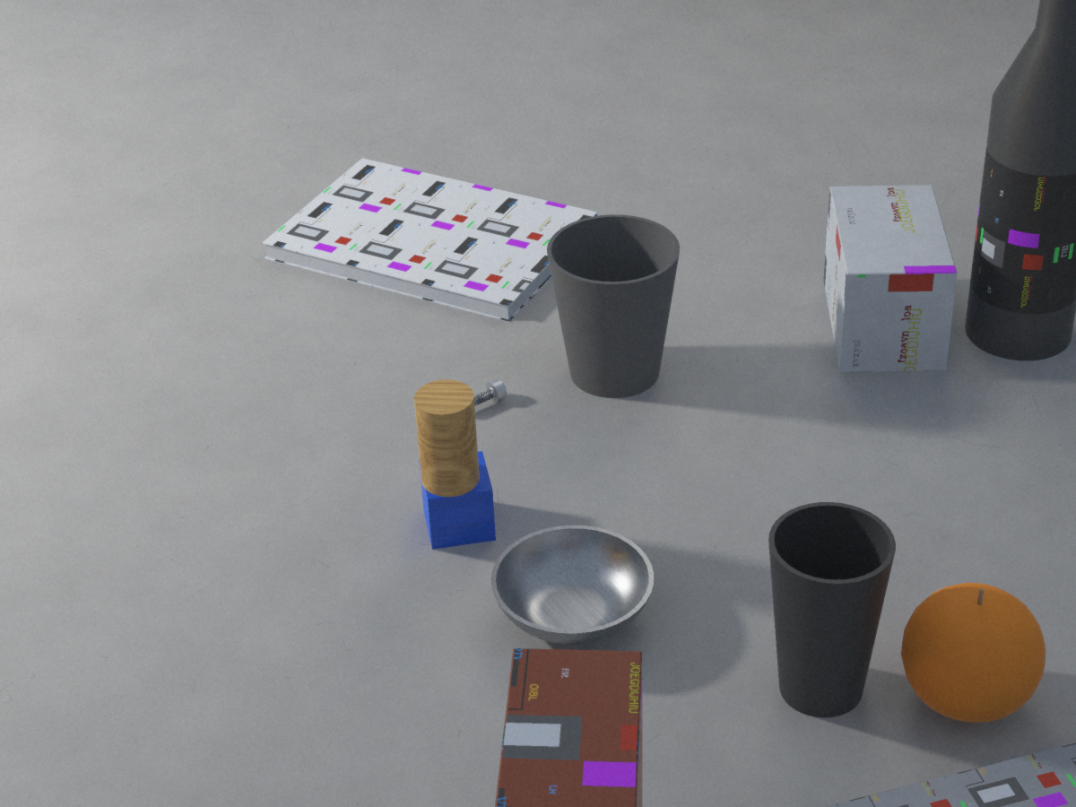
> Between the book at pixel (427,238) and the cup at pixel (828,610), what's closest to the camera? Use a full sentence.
In the depth comparison of the book at pixel (427,238) and the cup at pixel (828,610), the closer one is the cup.
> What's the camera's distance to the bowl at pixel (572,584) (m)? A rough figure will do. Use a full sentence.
Seen from the camera, the bowl at pixel (572,584) lies at a depth of 1.17 meters.
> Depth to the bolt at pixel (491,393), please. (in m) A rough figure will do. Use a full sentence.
The bolt at pixel (491,393) is at a depth of 1.32 meters.
